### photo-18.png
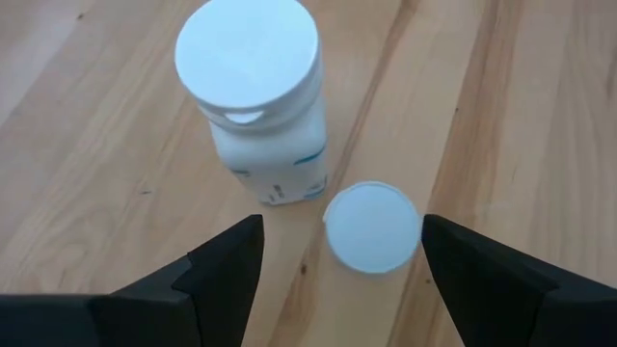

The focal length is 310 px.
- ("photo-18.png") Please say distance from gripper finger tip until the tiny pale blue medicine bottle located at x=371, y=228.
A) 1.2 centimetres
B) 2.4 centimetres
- B) 2.4 centimetres
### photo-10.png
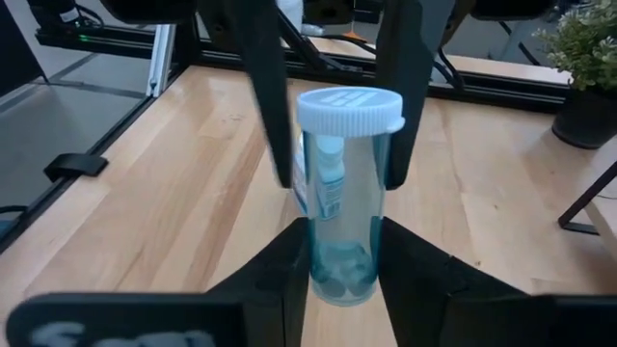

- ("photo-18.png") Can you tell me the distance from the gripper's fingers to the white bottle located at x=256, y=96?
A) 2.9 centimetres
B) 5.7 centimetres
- B) 5.7 centimetres
